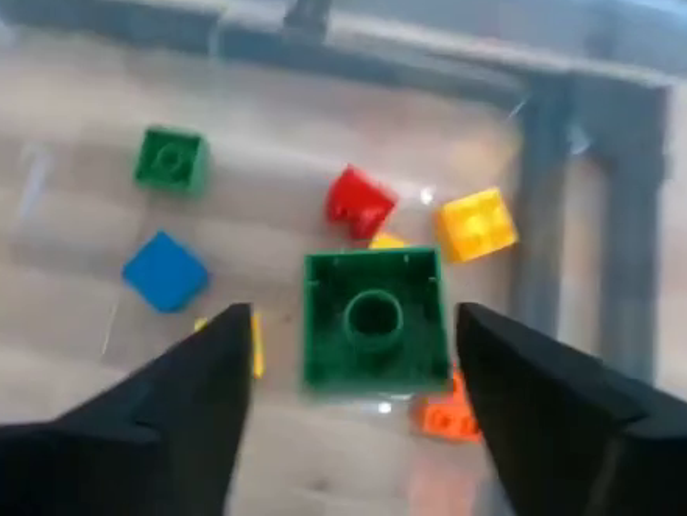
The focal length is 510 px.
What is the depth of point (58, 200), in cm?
28.6
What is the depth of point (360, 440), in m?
0.271
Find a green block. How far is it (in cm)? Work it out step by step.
Location: (170, 167)
Opposite edges: (167, 189), (179, 130)
Apparent size = sqrt((179 - 167)**2 + (189 - 130)**2) = 60 px
Physical size ~ 3.2 cm
Depth = focal length * physical size / apparent size = 510 * 3.2 / 60 = 27.2 cm
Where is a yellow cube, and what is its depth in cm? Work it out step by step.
Location: (475, 226)
Opposite edges: (440, 237), (508, 214)
Apparent size = sqrt((508 - 440)**2 + (237 - 214)**2) = 72 px
Physical size ~ 3.9 cm
Depth = focal length * physical size / apparent size = 510 * 3.9 / 72 = 27.6 cm
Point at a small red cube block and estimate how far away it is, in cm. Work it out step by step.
Location: (360, 203)
Opposite edges: (332, 187), (382, 222)
Apparent size = sqrt((382 - 332)**2 + (222 - 187)**2) = 61 px
Physical size ~ 3.2 cm
Depth = focal length * physical size / apparent size = 510 * 3.2 / 61 = 26.8 cm
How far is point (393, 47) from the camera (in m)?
0.309
